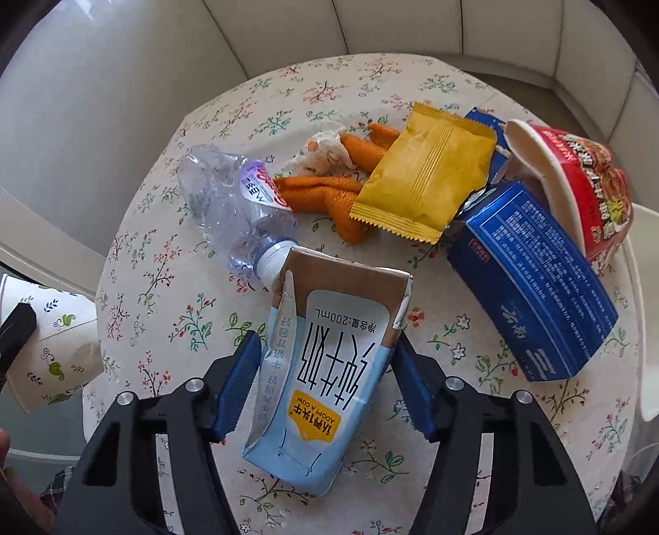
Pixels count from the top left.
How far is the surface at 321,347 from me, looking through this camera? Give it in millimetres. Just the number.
101
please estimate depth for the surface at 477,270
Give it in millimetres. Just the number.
124
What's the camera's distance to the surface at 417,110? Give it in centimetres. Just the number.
16.9
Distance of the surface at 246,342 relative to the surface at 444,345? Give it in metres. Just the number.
0.108
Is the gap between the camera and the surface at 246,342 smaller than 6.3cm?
no
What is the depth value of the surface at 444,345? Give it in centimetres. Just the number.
13.2
